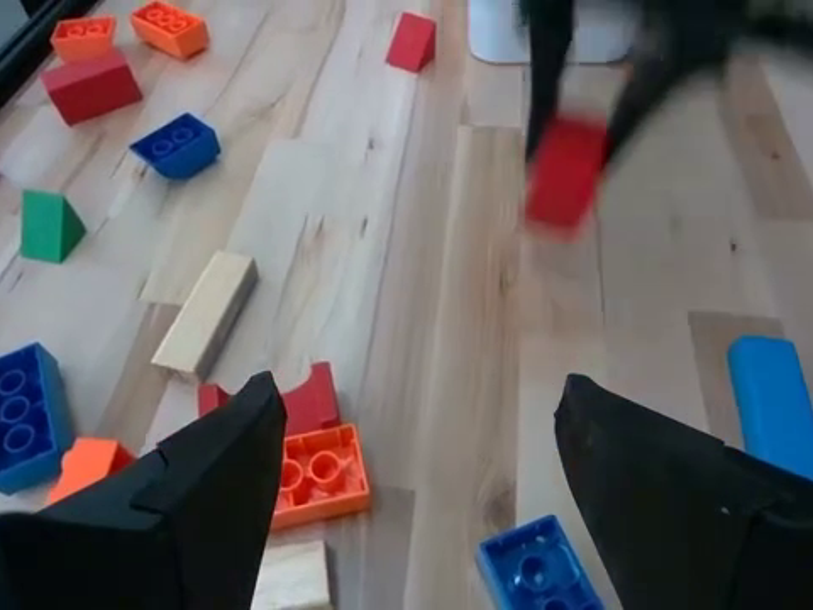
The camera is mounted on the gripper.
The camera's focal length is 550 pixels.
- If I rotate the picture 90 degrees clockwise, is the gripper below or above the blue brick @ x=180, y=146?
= below
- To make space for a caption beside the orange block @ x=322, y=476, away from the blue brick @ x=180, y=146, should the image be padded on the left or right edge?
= right
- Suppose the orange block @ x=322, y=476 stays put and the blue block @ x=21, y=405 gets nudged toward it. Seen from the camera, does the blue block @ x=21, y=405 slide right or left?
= right
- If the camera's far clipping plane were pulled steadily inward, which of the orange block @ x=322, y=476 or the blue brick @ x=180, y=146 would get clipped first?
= the blue brick
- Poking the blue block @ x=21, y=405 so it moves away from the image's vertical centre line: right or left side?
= right
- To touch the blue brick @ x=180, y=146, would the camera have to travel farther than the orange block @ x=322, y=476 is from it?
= yes
